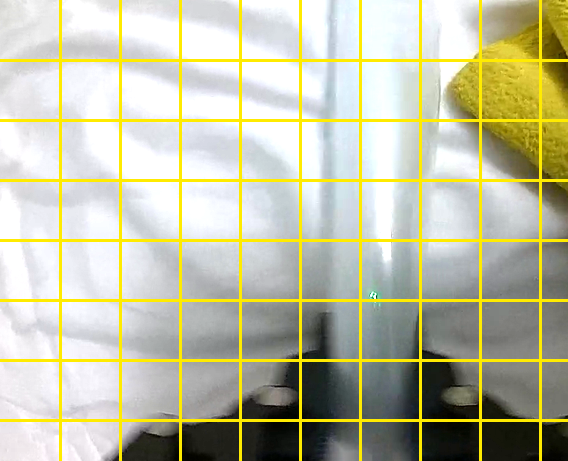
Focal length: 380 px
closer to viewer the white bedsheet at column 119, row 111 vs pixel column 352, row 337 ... pixel column 352, row 337
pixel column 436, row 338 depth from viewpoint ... 8.8 cm
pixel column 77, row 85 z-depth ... 14.3 cm
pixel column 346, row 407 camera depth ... 8.8 cm
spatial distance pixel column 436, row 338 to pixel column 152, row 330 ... 8.6 cm
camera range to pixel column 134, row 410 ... 11.3 cm
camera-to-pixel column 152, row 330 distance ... 11.3 cm
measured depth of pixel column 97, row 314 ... 12.1 cm
